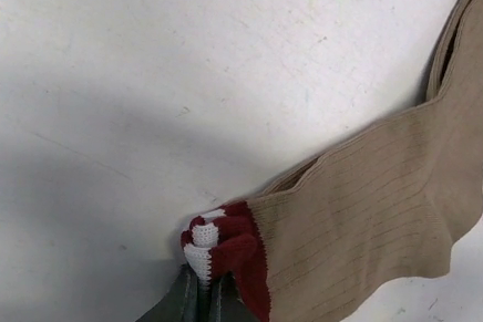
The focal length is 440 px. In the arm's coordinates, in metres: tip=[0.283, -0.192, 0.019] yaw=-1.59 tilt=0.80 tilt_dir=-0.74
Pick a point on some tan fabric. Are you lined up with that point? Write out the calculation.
Tan fabric: at (376, 211)
Spot straight below the gripper: (192, 264)
Offset right in the picture ≈ 0.087 m
Offset up in the picture ≈ 0.010 m
Picture right, in the arm's axes = (cos(yaw), sin(yaw)) = (cos(-1.59), sin(-1.59)) = (-0.019, -1.000)
Picture up, in the arm's axes = (-sin(yaw), cos(yaw)) = (1.000, -0.019)
Move = offset right × picture right + offset up × picture up = 0.087 × (-0.019, -1.000) + 0.010 × (1.000, -0.019) = (0.008, -0.087) m
Goal = tip + move = (0.283, -0.192) + (0.008, -0.087) = (0.291, -0.279) m
Distance to move = √(0.008² + (-0.087)²) = 0.087 m
Lined up (within 0.02 m)? 0.087 ≥ 0.02, so no
